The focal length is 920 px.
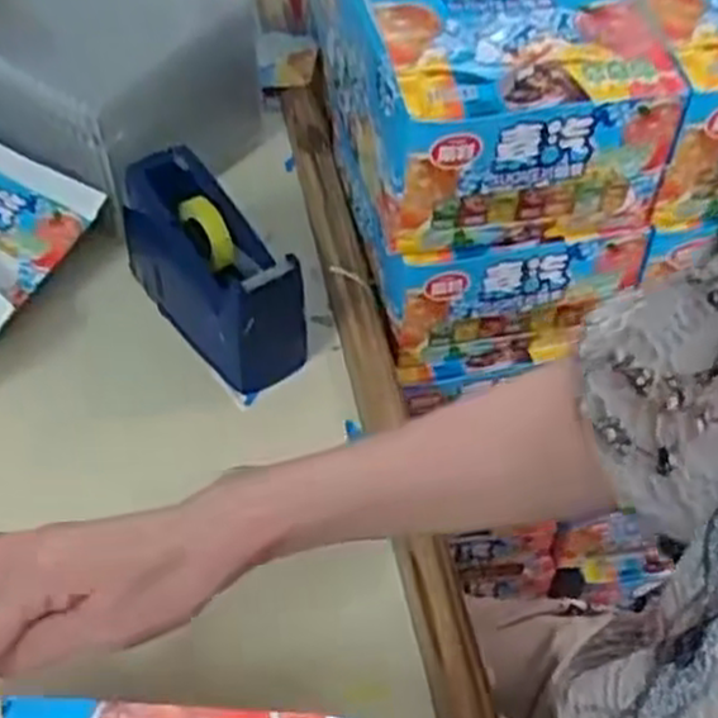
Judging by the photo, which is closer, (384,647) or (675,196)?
(384,647)

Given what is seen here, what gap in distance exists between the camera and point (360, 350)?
0.589 metres

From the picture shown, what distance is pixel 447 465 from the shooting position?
0.391 metres

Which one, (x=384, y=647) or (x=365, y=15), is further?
(x=365, y=15)

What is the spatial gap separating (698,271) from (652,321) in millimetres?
25

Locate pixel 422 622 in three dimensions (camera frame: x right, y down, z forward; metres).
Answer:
(0.032, 0.132, 0.450)

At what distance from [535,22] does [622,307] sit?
0.678ft

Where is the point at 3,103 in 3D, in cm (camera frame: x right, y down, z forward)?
(-23.3, -16.4, 61.6)

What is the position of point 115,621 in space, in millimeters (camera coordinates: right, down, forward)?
(-94, 101, 341)

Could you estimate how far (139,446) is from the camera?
0.561 meters

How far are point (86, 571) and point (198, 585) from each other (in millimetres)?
43

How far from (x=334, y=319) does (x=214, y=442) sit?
11.4 centimetres

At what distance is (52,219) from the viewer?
596mm

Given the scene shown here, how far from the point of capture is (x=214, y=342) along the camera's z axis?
0.549m

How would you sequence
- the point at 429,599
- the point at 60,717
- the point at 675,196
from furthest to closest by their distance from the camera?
the point at 675,196 → the point at 429,599 → the point at 60,717

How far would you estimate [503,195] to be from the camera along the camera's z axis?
20.92 inches

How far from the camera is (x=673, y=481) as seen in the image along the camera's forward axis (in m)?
0.334

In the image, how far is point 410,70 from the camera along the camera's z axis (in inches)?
20.00

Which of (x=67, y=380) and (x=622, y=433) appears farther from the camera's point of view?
(x=67, y=380)

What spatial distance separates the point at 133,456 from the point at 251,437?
0.251 ft

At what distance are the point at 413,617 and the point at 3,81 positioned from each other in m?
0.422

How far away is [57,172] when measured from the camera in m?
0.620

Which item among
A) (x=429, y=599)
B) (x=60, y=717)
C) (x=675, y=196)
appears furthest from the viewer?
(x=675, y=196)
